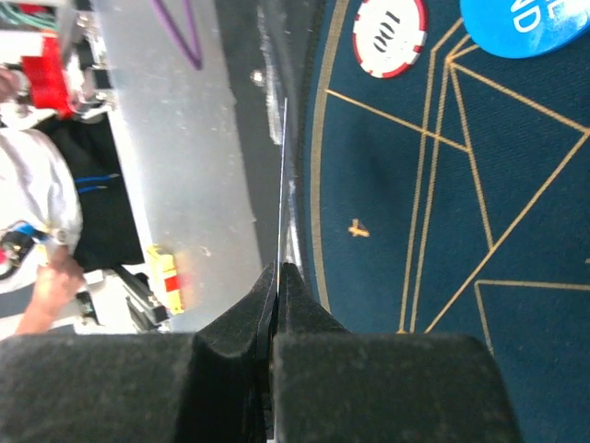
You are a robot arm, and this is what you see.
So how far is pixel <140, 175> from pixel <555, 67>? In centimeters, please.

Roughly 57.9 cm.

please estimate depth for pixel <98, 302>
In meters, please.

Roughly 0.874 m.

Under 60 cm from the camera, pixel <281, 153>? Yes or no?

Yes.

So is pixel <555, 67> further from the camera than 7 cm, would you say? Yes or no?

Yes.

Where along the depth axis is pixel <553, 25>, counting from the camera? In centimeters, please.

Roughly 11.6 cm.

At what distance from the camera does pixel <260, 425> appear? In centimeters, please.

Roughly 7.0 cm.

